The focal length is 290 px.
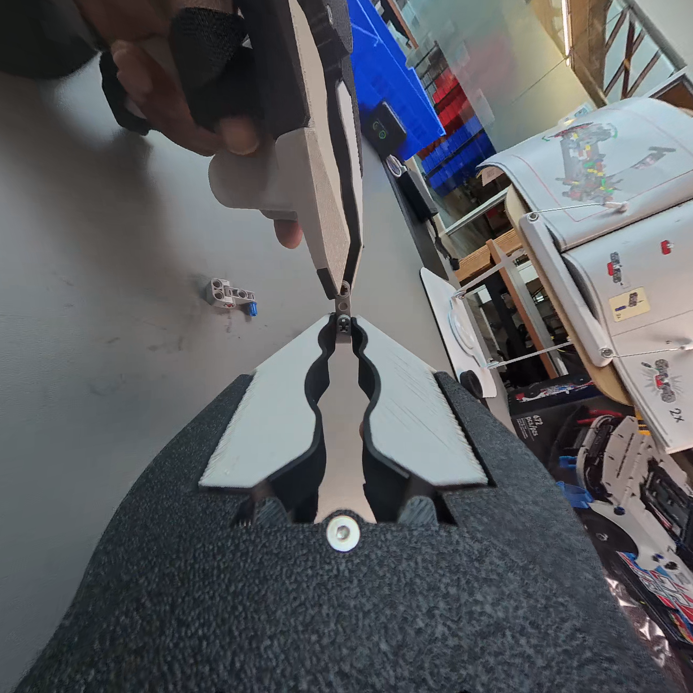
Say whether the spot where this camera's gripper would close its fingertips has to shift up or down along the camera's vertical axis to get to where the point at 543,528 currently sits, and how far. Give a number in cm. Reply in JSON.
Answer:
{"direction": "down", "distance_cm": 5.0}

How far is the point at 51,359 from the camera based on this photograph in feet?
0.38

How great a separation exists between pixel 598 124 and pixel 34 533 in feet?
2.12

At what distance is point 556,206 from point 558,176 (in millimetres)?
46

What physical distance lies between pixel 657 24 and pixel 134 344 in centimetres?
501.4

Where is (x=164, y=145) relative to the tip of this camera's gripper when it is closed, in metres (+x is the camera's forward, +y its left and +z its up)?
(0.046, 0.125, 0.123)

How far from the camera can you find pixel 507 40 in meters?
3.72

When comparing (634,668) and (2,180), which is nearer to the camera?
(634,668)

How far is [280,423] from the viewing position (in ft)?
0.26

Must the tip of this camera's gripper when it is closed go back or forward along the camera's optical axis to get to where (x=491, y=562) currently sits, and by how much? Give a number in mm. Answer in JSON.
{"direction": "back", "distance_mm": 105}

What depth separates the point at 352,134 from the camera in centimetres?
15.1

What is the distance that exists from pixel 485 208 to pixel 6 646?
450.9 centimetres

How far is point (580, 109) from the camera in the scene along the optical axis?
3.18 m

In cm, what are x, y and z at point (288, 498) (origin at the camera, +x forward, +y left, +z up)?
(7.0, 1.4, -3.7)

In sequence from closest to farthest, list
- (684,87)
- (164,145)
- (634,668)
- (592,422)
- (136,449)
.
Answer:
(634,668)
(136,449)
(164,145)
(592,422)
(684,87)

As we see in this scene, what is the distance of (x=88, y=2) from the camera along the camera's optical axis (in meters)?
0.12

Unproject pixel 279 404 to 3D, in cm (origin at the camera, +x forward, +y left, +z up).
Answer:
(8.3, 1.9, -1.7)

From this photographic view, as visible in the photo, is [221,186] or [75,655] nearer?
[75,655]

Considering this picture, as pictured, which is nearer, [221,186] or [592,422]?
[221,186]

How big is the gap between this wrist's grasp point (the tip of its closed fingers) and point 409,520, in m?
0.11

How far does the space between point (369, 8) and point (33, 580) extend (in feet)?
2.94

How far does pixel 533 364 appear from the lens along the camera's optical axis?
1711 millimetres

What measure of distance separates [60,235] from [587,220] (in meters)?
0.49

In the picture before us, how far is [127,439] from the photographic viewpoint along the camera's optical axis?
12.3 centimetres

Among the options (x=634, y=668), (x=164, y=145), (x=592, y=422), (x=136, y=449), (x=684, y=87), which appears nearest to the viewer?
(x=634, y=668)

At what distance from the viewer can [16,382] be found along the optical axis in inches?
4.19

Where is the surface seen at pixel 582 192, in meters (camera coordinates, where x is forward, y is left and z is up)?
(0.369, -0.300, 0.195)
